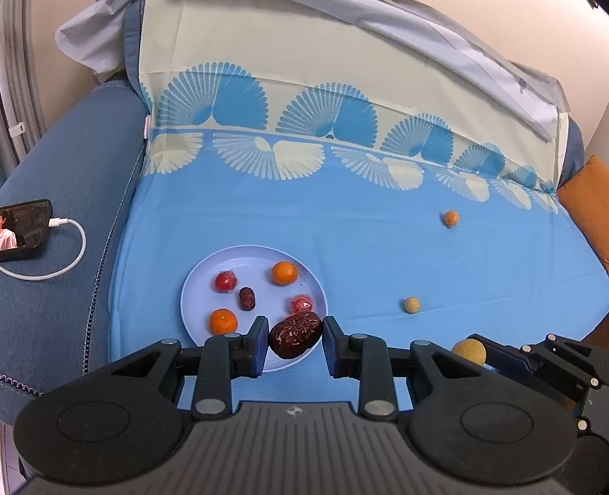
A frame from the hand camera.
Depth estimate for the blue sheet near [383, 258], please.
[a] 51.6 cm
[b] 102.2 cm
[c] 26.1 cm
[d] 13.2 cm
a
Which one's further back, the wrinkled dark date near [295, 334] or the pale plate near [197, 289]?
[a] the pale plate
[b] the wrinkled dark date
a
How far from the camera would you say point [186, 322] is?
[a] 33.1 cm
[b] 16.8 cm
a
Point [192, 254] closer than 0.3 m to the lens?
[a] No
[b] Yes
a
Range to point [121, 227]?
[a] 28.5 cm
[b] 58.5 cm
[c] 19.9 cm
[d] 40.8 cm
d
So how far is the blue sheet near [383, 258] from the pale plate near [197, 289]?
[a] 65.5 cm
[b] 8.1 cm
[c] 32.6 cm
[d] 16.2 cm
c
